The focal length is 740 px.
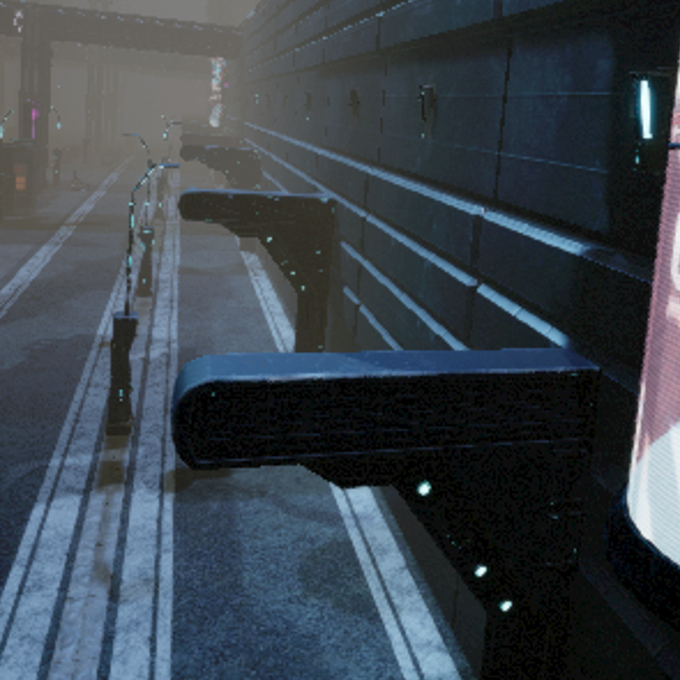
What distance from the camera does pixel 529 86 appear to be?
8138 mm

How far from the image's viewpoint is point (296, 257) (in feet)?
59.1

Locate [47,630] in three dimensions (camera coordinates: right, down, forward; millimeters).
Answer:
(-3719, 3600, 11086)

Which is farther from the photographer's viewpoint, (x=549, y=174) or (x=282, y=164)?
(x=282, y=164)

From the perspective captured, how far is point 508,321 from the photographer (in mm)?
8449

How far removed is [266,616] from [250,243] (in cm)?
2598

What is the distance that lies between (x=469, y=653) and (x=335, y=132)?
42.4ft

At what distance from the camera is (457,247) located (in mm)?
9951

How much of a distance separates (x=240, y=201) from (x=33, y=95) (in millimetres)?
39607

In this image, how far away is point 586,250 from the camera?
6813 mm

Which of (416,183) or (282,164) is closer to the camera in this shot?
(416,183)

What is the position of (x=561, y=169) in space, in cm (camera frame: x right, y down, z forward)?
(238, -184, 750)

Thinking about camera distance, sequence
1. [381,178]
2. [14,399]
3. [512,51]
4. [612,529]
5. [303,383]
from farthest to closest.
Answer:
[14,399], [381,178], [512,51], [303,383], [612,529]

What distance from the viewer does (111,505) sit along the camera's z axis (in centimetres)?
1392

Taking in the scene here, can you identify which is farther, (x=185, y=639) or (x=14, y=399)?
(x=14, y=399)

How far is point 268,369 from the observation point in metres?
6.05

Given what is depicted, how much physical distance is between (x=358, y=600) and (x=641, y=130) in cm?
828

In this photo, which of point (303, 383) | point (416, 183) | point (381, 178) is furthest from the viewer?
point (381, 178)

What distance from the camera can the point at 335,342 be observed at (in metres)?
18.8

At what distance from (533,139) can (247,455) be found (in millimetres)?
4728

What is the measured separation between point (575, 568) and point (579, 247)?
2938 millimetres

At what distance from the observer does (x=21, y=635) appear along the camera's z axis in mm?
10947

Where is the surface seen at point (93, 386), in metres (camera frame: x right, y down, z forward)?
(-5.79, 0.87, 19.05)
